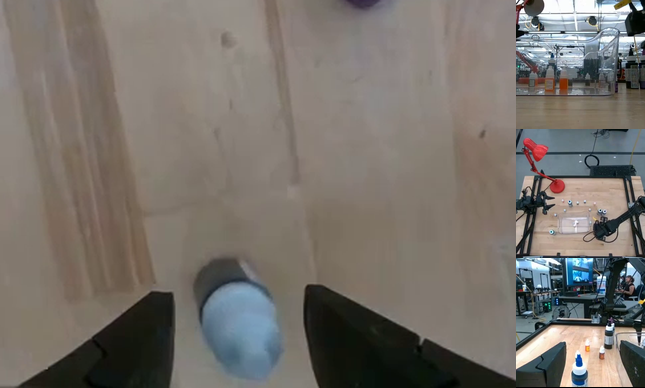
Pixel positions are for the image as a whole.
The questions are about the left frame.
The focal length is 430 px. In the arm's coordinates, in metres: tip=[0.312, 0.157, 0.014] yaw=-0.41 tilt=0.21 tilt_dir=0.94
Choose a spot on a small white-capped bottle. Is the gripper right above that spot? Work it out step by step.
Small white-capped bottle: pixel (238, 317)
Going straight down, the gripper lands at: (240, 298)
Offset right in the picture ≈ -0.003 m
Offset up in the picture ≈ 0.003 m
Picture right, in the arm's axes = (cos(yaw), sin(yaw)) = (cos(-0.41), sin(-0.41)) = (0.917, -0.399)
Picture up, in the arm's axes = (-sin(yaw), cos(yaw)) = (0.399, 0.917)
Move = offset right × picture right + offset up × picture up = -0.003 × (0.917, -0.399) + 0.003 × (0.399, 0.917) = (-0.002, 0.004) m
New position = tip + move = (0.312, 0.157) + (-0.002, 0.004) = (0.310, 0.161) m
Length of the move = √((-0.002)² + 0.004²) = 0.004 m
Lined up (within 0.02 m)? 0.004 < 0.02, so yes
